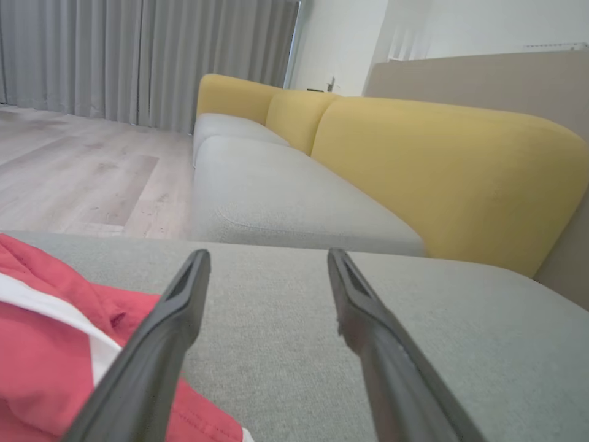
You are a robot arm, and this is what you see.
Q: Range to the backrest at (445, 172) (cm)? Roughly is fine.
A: 83 centimeters
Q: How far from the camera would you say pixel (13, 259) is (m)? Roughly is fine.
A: 0.18 meters
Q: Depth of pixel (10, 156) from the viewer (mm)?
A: 1515 millimeters
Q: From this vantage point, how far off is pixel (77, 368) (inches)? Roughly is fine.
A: 5 inches
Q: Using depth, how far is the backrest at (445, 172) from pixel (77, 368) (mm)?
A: 884 millimeters
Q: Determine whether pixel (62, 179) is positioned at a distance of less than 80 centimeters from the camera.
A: no
